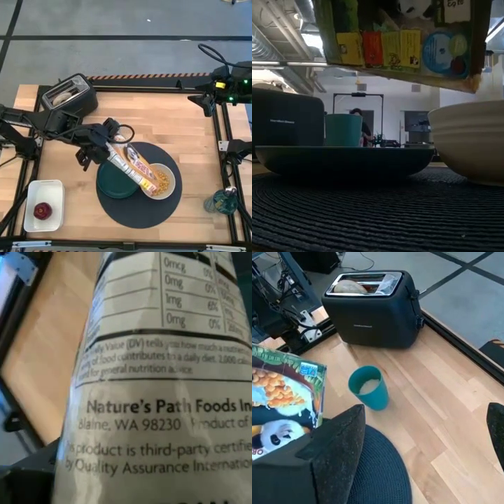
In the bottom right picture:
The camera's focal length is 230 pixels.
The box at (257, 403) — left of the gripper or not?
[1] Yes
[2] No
[1] Yes
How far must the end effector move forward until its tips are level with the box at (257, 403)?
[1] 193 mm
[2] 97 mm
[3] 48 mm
[1] 193 mm
